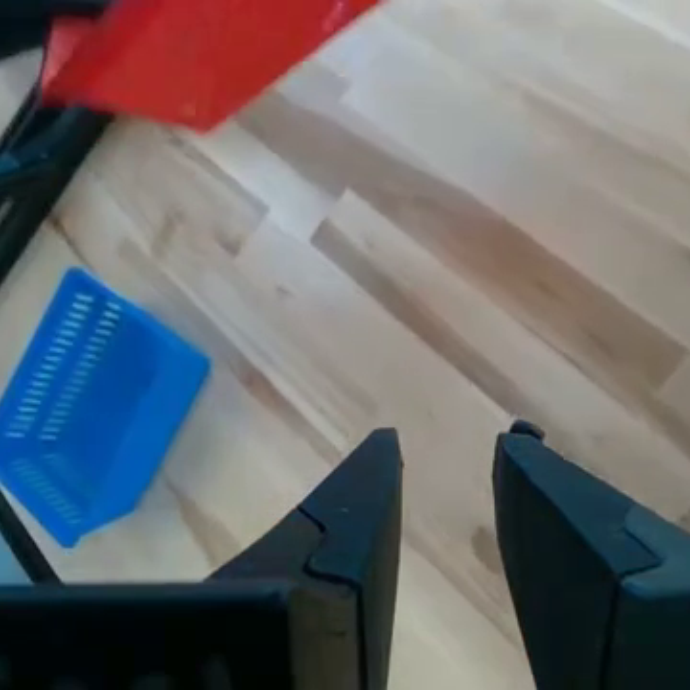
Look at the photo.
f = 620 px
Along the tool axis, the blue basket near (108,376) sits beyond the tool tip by 13 inches.
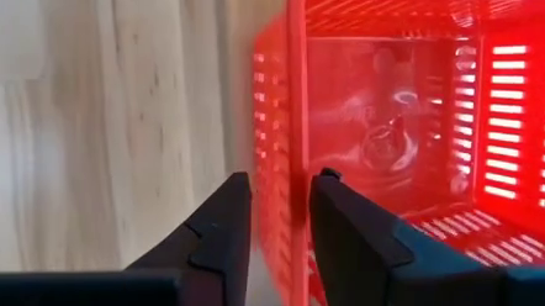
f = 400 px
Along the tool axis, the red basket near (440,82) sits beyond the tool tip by 4 inches.
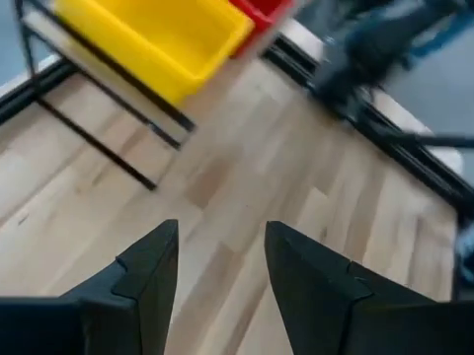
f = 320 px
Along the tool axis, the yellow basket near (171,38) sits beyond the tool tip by 12 inches.
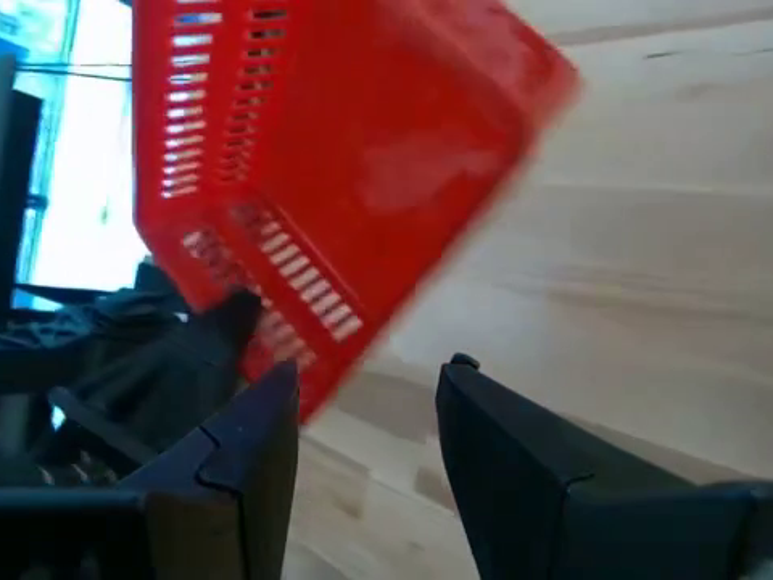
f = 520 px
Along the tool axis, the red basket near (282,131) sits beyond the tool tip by 5 inches.
